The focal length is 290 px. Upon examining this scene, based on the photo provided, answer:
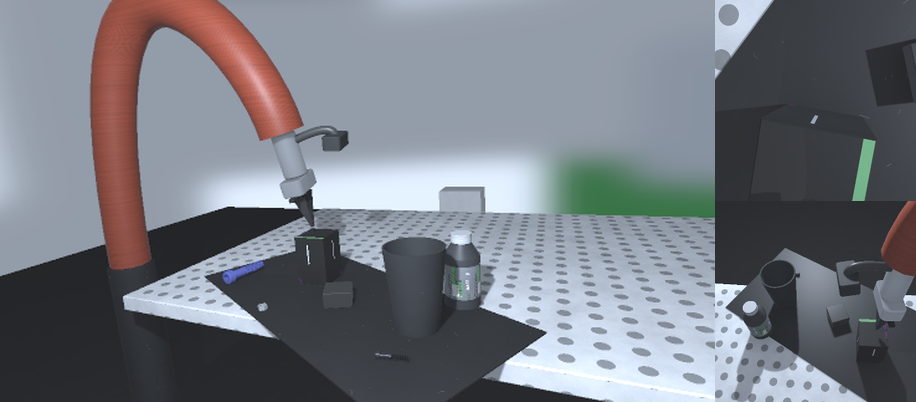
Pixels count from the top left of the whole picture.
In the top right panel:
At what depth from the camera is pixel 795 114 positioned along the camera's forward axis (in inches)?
7.37

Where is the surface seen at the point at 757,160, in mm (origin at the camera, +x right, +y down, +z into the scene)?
(-31, 33, 154)

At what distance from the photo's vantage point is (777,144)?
0.153 m

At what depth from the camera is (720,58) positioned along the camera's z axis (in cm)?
24.2

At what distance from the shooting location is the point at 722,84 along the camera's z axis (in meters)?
0.241

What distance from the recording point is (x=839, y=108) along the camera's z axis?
23.5 centimetres

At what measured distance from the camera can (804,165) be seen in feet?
0.500

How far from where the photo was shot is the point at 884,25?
0.748ft

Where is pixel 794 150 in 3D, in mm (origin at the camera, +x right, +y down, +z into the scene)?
(-11, 26, 152)

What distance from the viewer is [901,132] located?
23.3 centimetres

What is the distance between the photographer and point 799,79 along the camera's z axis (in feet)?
0.774
